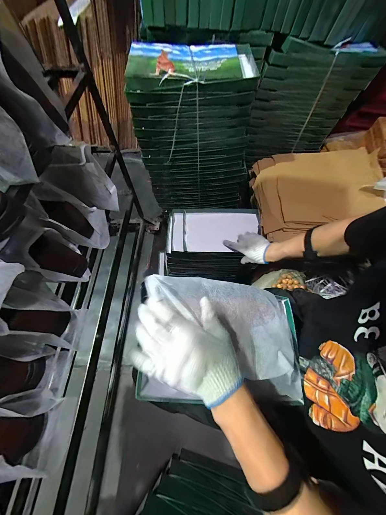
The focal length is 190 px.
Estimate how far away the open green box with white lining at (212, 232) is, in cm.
79.1
